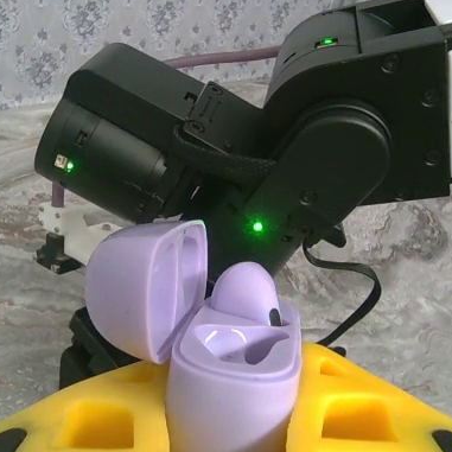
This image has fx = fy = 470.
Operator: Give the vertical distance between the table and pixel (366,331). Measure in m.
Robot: 0.000 m.
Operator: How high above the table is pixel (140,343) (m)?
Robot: 0.262 m.
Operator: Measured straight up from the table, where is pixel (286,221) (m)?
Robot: 0.213 m.
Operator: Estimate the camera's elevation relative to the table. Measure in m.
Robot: 0.323 m.
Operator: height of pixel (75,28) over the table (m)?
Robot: 0.085 m.
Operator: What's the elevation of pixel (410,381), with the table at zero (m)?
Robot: 0.000 m.
